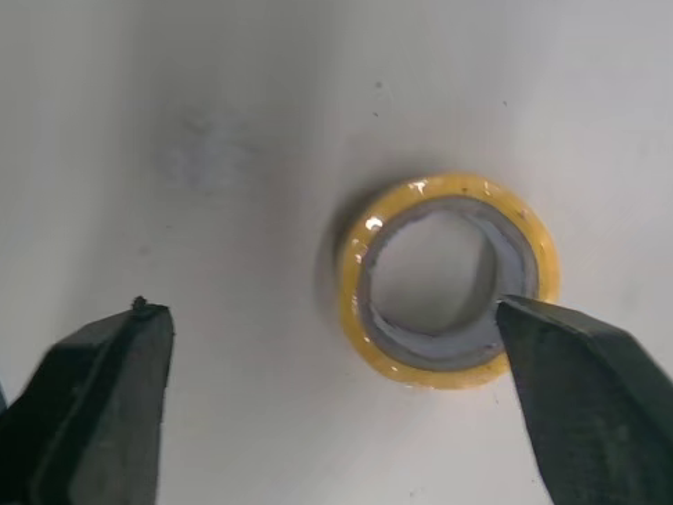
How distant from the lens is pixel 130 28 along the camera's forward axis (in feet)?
0.398

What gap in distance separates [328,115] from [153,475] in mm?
83

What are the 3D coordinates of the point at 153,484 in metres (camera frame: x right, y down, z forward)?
(-0.028, 0.035, 0.081)

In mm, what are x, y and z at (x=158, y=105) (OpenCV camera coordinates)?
(-42, -34, 125)

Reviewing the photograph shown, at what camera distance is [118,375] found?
2.68 inches

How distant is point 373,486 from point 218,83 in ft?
0.339

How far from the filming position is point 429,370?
4.94 inches

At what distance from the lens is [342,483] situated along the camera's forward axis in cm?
13.3

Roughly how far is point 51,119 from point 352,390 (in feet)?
0.318

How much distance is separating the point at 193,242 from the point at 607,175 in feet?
0.318

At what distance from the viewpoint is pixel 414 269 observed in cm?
13.0

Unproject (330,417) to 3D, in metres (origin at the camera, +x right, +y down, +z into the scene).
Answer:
(-0.002, 0.040, 0.132)

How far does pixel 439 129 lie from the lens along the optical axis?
125mm

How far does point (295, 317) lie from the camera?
5.16 inches

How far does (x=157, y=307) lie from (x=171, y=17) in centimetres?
6.8

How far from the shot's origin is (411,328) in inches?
5.19

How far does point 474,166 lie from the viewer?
0.127m
